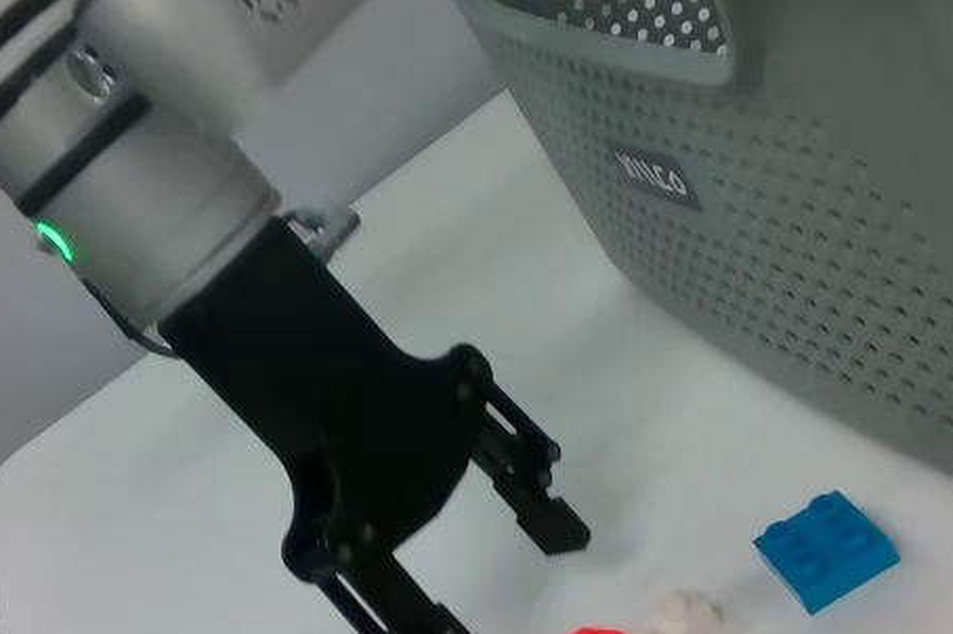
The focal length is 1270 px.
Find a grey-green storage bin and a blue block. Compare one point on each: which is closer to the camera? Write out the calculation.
Grey-green storage bin: at (779, 110), depth ≈ 30.9 cm
Blue block: at (828, 548), depth ≈ 38.4 cm
Depths: 30.9 < 38.4
Closer to the camera: grey-green storage bin
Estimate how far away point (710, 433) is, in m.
0.468
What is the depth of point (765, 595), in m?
0.398
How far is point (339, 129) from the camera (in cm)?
84.2
